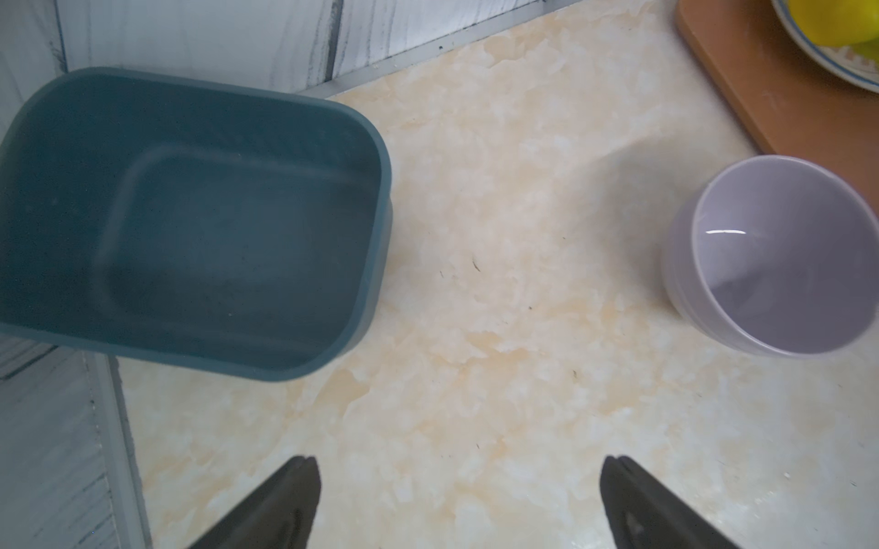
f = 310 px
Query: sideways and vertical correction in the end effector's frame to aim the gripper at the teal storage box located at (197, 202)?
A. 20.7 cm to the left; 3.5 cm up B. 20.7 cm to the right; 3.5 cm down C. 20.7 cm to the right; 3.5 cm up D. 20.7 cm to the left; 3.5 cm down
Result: A
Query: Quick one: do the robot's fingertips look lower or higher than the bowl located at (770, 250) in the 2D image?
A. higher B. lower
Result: B
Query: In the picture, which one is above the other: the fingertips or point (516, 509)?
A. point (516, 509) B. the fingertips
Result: B
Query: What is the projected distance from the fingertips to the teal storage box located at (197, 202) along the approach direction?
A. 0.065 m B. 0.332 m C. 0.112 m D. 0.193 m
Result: D
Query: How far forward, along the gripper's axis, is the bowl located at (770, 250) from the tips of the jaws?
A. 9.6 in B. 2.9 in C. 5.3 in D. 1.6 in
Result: C
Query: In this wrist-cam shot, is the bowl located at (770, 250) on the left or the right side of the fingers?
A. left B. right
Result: B
